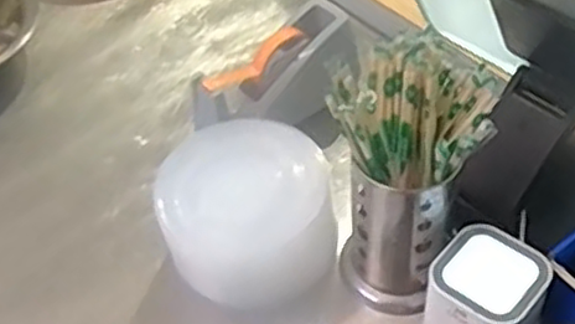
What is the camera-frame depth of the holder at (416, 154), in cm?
75.7
